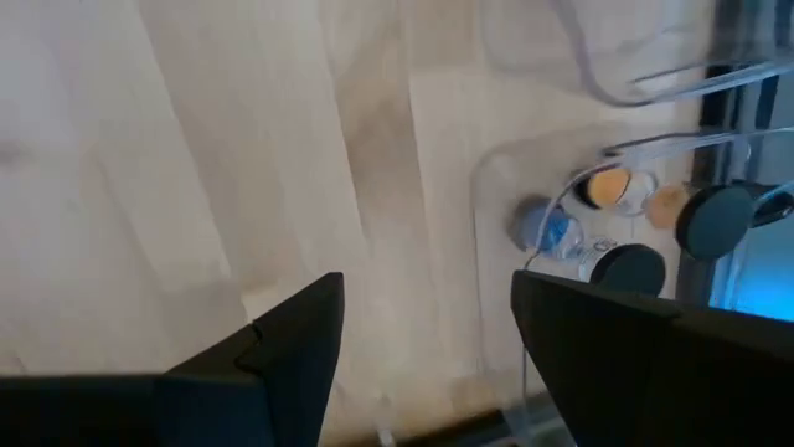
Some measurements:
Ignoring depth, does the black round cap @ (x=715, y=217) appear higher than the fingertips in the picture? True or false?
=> true
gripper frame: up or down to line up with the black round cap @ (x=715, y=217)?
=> down
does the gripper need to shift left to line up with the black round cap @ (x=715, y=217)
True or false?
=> false
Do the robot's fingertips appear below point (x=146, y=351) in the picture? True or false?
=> false
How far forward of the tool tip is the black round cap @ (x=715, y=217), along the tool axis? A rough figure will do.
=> 12 centimetres
